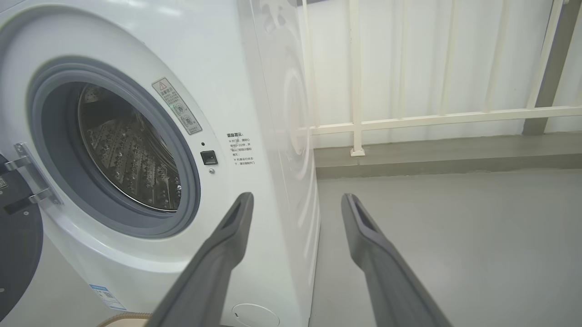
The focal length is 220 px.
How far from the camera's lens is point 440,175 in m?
1.044

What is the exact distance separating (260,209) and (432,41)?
115.0cm

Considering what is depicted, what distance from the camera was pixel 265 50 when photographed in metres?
0.299

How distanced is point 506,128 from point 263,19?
1.450m

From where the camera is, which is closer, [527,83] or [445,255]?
[445,255]

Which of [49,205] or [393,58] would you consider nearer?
[49,205]

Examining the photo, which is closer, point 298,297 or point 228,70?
point 228,70

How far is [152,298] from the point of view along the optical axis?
0.546 meters

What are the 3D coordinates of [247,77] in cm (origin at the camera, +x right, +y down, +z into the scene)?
(-4.7, -11.6, 25.6)

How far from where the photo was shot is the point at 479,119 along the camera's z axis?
40.48 inches

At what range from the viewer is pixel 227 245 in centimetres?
7.7

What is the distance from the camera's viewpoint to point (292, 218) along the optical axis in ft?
1.321

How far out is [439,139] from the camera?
1.231 m

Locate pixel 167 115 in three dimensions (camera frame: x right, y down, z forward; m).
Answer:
(-0.174, -0.093, 0.323)

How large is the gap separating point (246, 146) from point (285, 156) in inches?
3.92

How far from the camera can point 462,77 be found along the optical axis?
1.004 meters

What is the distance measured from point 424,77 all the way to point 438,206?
62.9cm
